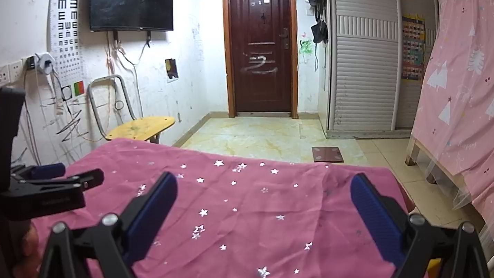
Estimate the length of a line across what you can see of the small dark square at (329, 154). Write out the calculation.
Real size ≈ 26.0 cm
Endpoints: (312, 154), (341, 154)
Apparent size = 341 − 312 = 29 px
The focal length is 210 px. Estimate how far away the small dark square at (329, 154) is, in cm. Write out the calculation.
Depth = focal length × real size / apparent size = 210 × 26.0 / 29 = 188.3 cm
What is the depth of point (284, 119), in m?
2.67
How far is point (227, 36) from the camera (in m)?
2.48
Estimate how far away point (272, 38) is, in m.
2.50
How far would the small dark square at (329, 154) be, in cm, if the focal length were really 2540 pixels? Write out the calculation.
Depth = focal length × real size / apparent size = 2540 × 26.0 / 29 = 2277.2 cm
